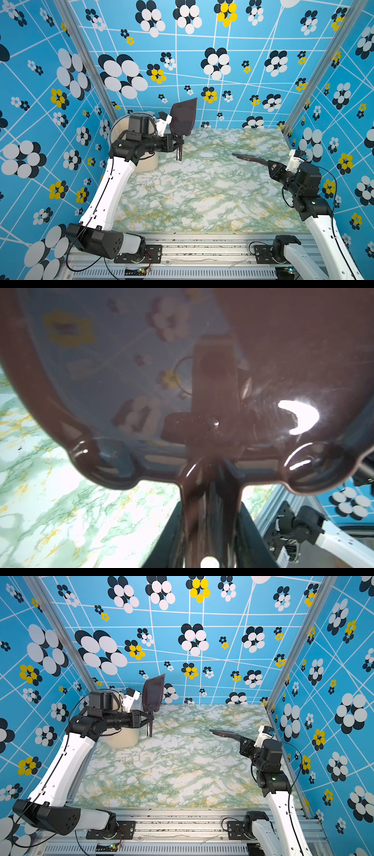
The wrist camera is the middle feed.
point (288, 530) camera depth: 49.8 cm.
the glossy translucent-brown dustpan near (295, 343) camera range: 5.4 cm.
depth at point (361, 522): 59.7 cm.
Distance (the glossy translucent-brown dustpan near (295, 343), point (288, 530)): 62.1 cm.
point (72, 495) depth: 36.7 cm.
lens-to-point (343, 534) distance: 41.6 cm.
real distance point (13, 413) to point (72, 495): 18.8 cm.
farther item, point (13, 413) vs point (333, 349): Point (13, 413).
